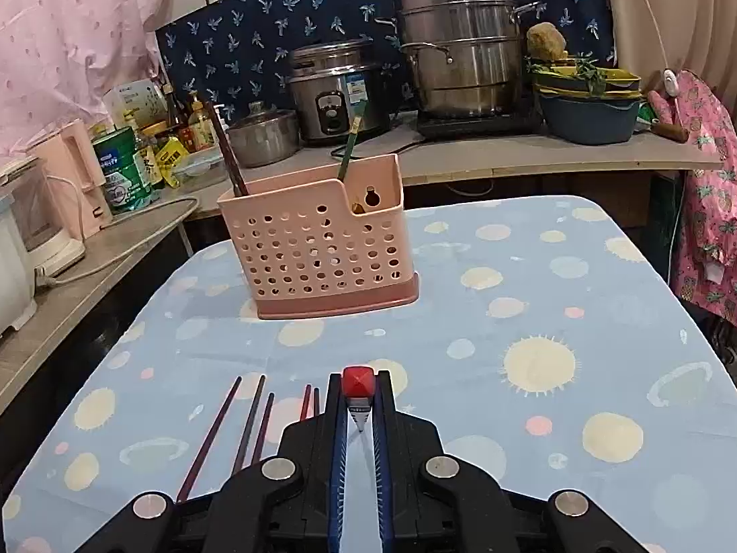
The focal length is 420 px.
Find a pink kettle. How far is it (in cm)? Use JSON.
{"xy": [67, 177], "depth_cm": 66.7}
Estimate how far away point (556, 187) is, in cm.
70.4
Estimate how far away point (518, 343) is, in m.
0.34
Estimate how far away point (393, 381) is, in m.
0.34
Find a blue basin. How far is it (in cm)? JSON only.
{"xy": [588, 113], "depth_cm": 65.8}
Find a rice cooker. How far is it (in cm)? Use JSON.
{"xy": [336, 93], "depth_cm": 90.9}
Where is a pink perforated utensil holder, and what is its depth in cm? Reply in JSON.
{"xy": [322, 244], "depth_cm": 40.6}
